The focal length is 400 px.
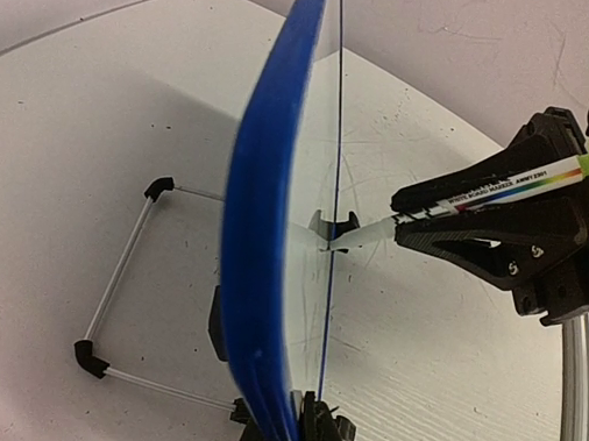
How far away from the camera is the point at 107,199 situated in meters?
0.282

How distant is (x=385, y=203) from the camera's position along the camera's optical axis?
1.295ft

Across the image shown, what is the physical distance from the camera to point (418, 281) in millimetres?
342

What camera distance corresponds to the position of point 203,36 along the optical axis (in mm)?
497

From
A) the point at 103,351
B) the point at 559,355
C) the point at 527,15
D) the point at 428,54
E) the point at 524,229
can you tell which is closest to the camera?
the point at 524,229

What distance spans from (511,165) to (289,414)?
0.153 meters

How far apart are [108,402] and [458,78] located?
2.158ft

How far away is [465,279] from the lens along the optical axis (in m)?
0.363

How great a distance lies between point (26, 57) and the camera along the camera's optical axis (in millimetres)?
353

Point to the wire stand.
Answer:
[113, 287]

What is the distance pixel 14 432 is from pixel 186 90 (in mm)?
358

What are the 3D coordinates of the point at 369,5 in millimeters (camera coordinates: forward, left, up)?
(598, -128, 365)

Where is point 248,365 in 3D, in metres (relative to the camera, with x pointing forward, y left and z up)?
(0.056, 0.007, -0.022)

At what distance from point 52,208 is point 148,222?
0.249 ft

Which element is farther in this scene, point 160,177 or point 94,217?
point 160,177

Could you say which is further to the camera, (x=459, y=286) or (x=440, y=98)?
(x=440, y=98)

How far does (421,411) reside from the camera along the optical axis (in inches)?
10.17

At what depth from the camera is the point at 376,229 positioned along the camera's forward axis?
0.189 metres
